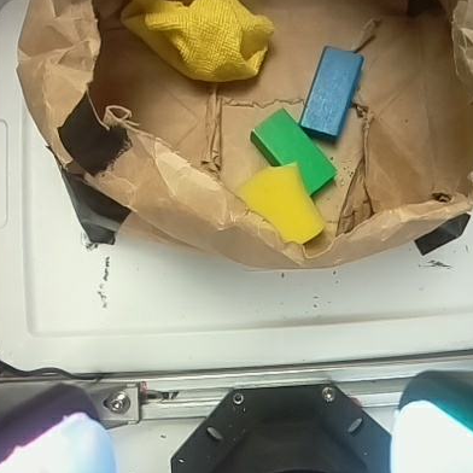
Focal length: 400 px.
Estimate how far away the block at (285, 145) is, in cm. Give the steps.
True size: about 6.3 cm
Edge pixels: (264, 119), (321, 188)
Apparent size = sqrt((321 - 264)^2 + (188 - 119)^2) = 89 px
Depth = focal length * true size / apparent size = 400 * 6.3 / 89 = 28.3 cm
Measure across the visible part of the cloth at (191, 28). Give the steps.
True size: about 10.4 cm
Edge pixels: (127, 28), (274, 28)
Apparent size = 274 - 127 = 147 px
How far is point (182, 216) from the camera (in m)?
0.183
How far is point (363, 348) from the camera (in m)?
0.287
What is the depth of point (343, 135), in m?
0.290
